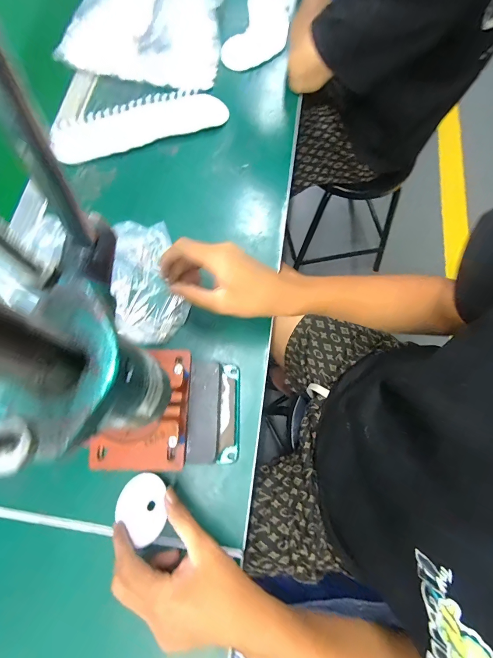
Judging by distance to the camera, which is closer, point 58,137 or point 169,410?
point 169,410

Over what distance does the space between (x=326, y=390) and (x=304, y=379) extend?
0.189 feet

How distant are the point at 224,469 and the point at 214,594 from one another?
11.5 cm

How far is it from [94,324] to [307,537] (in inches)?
19.26

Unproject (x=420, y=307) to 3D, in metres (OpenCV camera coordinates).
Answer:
(0.209, -0.025, 0.380)

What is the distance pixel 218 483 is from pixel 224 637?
126mm

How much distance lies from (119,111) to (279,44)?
37.6cm

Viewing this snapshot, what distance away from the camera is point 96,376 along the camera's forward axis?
0.117m

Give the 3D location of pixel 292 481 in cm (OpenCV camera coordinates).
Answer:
(7.4, 24.7, 51.1)

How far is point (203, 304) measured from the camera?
1.086 feet

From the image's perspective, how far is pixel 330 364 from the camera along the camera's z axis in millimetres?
550

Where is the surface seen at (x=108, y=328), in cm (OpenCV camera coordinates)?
(-5.4, 0.0, 12.3)

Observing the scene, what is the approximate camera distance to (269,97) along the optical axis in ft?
1.756

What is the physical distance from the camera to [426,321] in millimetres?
382

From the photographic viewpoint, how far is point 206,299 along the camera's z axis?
0.329 metres

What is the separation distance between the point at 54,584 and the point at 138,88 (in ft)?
2.530

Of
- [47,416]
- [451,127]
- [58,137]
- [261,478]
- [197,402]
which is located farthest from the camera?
[451,127]

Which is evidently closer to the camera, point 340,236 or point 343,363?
point 343,363

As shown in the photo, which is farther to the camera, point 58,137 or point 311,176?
point 311,176

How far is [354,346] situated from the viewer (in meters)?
0.543

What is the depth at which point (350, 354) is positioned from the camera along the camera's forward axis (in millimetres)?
542

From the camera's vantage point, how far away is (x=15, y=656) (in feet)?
1.202

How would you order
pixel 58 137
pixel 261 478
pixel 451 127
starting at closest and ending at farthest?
1. pixel 58 137
2. pixel 261 478
3. pixel 451 127
